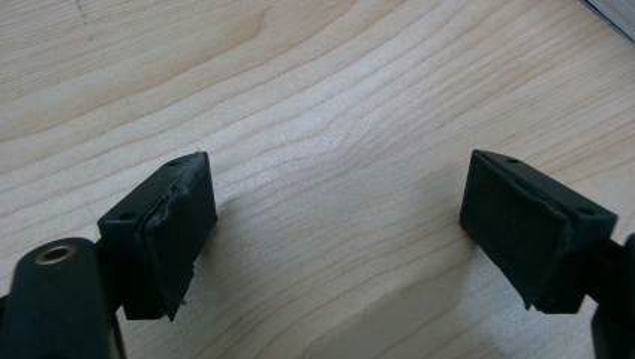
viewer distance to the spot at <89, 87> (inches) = 4.9
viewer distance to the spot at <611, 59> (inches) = 5.4
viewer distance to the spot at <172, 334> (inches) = 3.6
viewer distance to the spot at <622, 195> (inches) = 4.4
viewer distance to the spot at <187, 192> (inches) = 3.0
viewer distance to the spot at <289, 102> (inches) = 4.9
